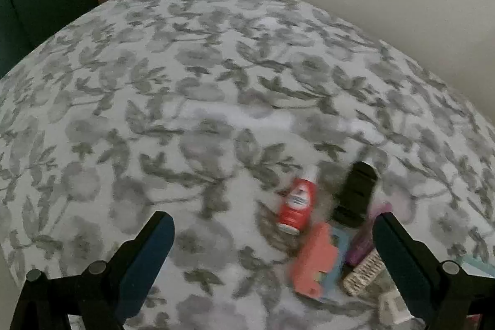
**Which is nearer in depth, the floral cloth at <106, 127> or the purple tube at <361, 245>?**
The purple tube is closest.

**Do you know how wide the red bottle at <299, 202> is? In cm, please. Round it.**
Somewhere near 3 centimeters.

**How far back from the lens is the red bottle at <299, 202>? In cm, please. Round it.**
The depth is 23 centimeters.

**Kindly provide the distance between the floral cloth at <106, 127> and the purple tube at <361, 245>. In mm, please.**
It's about 323 millimeters.

